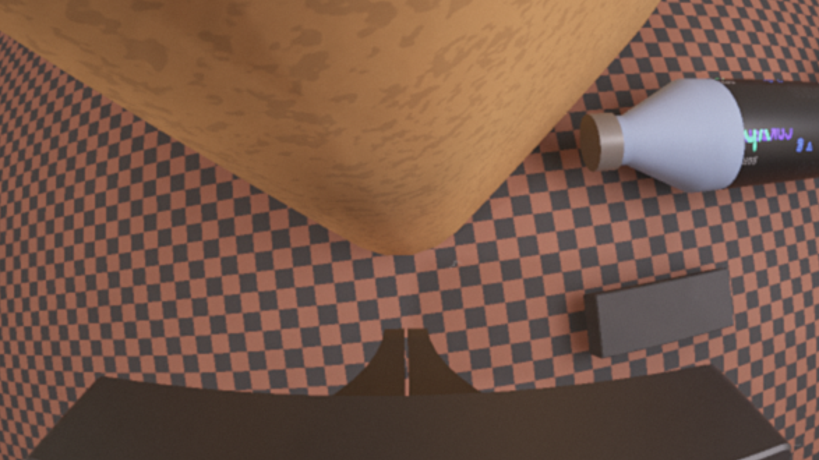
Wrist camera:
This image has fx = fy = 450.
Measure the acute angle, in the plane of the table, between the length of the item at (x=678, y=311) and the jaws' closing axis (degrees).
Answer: 6
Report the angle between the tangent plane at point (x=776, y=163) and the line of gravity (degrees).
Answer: 38
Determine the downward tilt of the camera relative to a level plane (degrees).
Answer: 82
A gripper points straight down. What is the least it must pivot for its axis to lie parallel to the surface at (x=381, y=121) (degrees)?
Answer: 0
